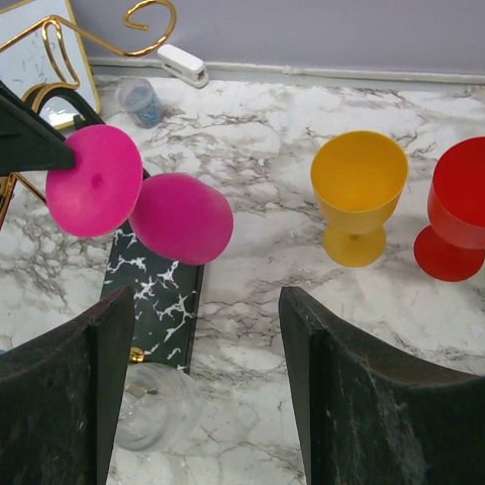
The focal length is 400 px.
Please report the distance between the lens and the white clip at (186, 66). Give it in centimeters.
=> I'd say 64.2 centimeters.
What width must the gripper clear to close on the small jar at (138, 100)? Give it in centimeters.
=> Best guess: 5.4 centimeters.
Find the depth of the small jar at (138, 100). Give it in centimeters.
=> Maybe 62.5 centimeters.
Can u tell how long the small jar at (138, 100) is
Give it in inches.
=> It's about 3.3 inches long.
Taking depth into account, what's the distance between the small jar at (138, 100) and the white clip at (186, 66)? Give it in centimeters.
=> Straight line: 9.7 centimeters.
